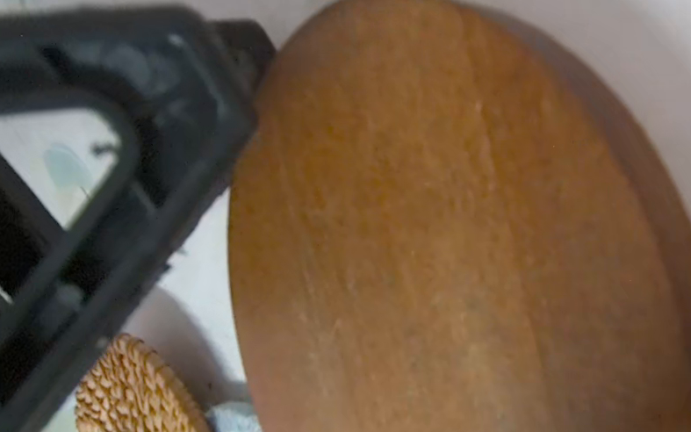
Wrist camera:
### I'm trying to figure out if the spot at (313,183) or the spot at (506,109) is closer to the camera. Which? Tell me briefly.
The spot at (506,109) is nearer.

### What's the 3D distance the spot at (313,183) to the spot at (503,166)? Tell me briefly.
I get 4.1 centimetres.

### Work out how far the spot at (64,262) is from the camera's viewpoint. Tell me briefly.
It's roughly 8.2 centimetres from the lens.

### So how far away from us is the spot at (95,106) in this picture? Tell me briefly.
Roughly 8.0 centimetres.

### Checking: how far is the spot at (575,334) from my camera right now? Tell me briefly.
The spot at (575,334) sits about 7.0 centimetres away.

### Does the spot at (503,166) sit beyond the 3.3 centimetres mark from the camera?
Yes

